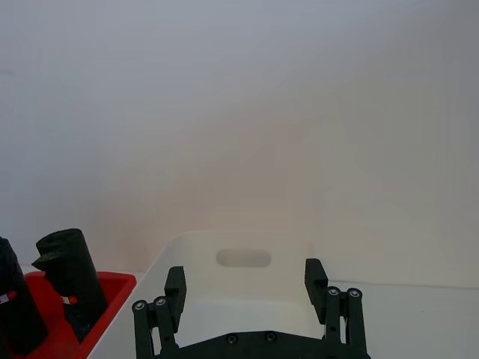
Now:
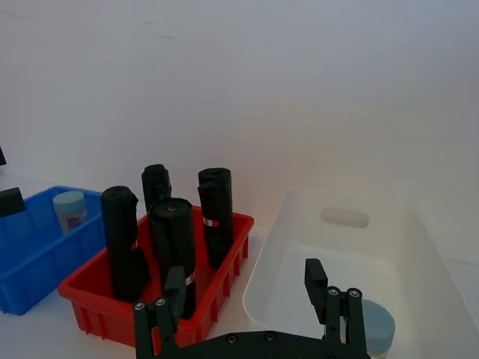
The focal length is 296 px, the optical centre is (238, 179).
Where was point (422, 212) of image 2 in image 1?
[329, 236]
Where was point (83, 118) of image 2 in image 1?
out of view
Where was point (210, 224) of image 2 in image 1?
[66, 301]
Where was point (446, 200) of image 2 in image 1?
[350, 220]
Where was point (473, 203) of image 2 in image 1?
[377, 220]
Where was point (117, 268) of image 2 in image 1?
out of view
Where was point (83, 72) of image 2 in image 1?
out of view
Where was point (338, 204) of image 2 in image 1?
[234, 244]
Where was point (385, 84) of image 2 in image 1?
[260, 102]
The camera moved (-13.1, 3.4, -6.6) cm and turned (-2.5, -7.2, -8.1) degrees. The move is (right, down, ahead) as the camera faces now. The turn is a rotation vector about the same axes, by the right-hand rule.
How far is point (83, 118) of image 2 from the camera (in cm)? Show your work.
Match in image 1: out of view, so can't triangulate
Depth by eye: about 65.8 cm
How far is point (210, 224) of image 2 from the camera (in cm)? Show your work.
Match in image 1: (66, 301)
Lens distortion: small
Corrected for the turn = (66, 301) rotated by (2.5, 7.2, 8.1) degrees = (102, 258)
Disparity in x = 102 - 210 = -108 px
Pixels from centre = 102 - 238 = -136 px
Depth = (focal length * move right - pixels from centre * move ahead) / disparity = (296 * (-13.1) - (-136) * (-6.6)) / (-108) = (-3877.6 - 897.6) / (-108) = -4775.2 / (-108) = 44.2 cm
